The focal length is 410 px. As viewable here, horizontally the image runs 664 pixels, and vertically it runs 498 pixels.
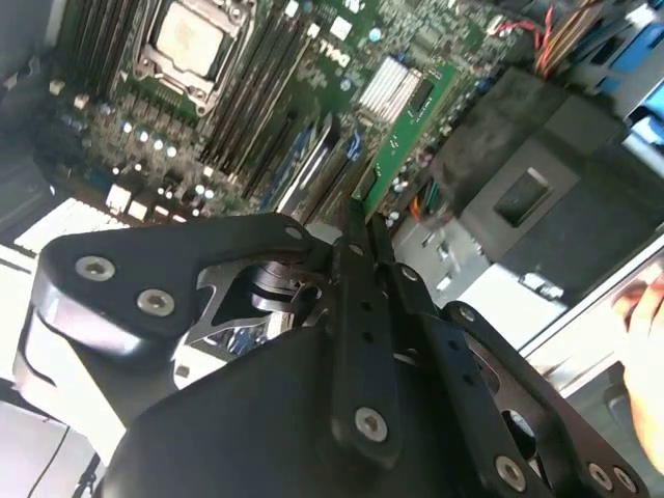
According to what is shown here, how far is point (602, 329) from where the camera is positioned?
49.7 cm

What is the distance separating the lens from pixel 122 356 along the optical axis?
2.77 inches

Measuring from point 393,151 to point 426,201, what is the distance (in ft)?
0.63

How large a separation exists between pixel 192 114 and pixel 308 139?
0.11 metres

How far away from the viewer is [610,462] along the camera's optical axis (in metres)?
0.09

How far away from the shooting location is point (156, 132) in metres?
0.36

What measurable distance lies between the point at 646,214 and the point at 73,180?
1.437 ft

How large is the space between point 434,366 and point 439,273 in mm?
224

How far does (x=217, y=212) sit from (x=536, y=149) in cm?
28.5

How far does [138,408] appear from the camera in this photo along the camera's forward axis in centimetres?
6.8

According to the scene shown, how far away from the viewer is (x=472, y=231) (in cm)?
26.3

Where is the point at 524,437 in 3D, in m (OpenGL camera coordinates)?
(0.047, -0.046, -0.098)

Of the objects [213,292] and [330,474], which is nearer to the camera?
[330,474]

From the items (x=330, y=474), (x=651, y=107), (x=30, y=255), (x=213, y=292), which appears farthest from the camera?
(x=30, y=255)

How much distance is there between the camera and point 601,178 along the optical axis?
0.735 ft

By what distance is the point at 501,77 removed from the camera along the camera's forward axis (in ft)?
1.01

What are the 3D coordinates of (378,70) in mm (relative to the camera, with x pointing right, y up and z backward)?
(38, 141, -327)

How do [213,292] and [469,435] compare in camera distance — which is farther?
[213,292]

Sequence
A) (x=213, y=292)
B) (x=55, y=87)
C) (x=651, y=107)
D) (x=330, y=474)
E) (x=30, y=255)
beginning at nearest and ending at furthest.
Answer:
(x=330, y=474), (x=213, y=292), (x=651, y=107), (x=30, y=255), (x=55, y=87)

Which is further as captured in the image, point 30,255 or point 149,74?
point 149,74

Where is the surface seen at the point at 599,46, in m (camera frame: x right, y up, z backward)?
(0.174, 0.129, -0.263)

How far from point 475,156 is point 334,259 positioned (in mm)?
204

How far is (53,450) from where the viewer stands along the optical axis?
58.62 inches
